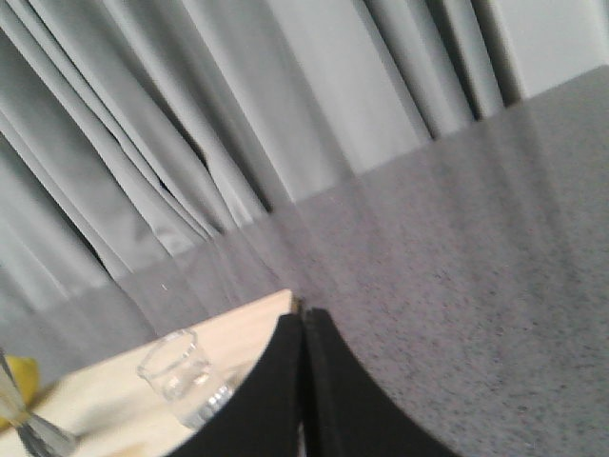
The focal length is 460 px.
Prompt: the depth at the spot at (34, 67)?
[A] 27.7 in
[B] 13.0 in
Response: A

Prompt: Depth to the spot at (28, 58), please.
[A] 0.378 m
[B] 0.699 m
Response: B

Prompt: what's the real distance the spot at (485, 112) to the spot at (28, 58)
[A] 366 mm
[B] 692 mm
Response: B

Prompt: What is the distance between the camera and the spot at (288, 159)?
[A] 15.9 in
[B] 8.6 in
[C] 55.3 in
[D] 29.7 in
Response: D

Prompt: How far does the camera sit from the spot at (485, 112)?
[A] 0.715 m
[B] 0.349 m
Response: A

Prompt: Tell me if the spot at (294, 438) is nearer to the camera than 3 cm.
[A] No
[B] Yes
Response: A

